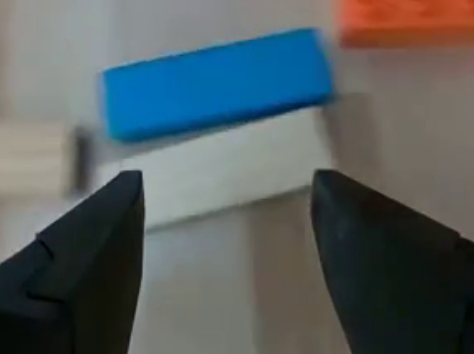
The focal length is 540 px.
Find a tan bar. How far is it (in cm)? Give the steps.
Pixel: (221, 169)
Edge pixels: (207, 137), (225, 207)
Size in pixels = √((225 − 207)² + (207 − 137)²) = 72 px
Physical size ≈ 2.3 cm
Depth = focal length × physical size ÷ size in pixels = 540 × 2.3 ÷ 72 = 17.2 cm
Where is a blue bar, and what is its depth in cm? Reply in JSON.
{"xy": [219, 85], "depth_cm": 18.0}
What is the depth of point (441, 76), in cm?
18.5
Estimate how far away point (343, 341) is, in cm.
16.9
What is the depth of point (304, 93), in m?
0.18
